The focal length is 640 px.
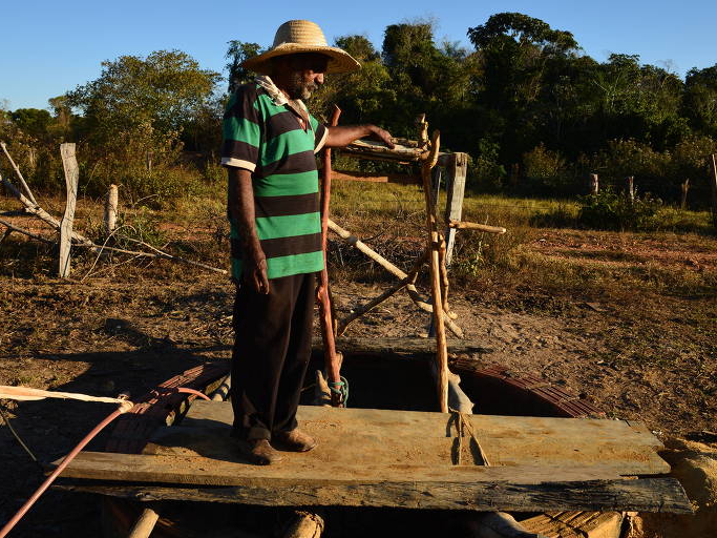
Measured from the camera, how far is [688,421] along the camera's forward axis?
3.81 metres

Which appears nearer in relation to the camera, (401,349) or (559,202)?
(401,349)

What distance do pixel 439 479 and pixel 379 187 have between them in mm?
15147

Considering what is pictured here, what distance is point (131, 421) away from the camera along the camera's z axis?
8.53 ft

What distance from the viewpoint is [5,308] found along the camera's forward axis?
5.69 meters

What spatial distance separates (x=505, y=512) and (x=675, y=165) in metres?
14.8

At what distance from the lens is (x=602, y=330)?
551cm

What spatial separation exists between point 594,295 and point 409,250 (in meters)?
2.13

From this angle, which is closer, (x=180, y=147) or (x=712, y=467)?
(x=712, y=467)

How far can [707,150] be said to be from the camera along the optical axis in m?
15.5

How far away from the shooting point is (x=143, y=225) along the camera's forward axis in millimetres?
7645

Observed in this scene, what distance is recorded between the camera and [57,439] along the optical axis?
340 cm

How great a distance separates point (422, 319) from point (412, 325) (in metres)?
0.17

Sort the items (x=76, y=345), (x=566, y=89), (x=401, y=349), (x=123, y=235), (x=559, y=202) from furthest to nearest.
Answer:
(x=566, y=89) → (x=559, y=202) → (x=123, y=235) → (x=76, y=345) → (x=401, y=349)

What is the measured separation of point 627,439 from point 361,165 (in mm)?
14740

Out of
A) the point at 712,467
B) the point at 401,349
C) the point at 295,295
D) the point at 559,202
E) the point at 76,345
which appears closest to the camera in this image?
the point at 295,295

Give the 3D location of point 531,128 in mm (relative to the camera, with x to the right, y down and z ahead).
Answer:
(5646, -4567, 20778)

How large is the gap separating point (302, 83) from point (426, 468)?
1400mm

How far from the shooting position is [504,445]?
2.42 m

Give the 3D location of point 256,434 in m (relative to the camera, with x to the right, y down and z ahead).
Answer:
(-0.35, 0.56, 2.18)

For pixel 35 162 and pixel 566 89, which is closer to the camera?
pixel 35 162

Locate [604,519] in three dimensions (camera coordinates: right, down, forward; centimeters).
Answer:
(85, 87, 221)

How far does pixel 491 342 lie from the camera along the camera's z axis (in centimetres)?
517
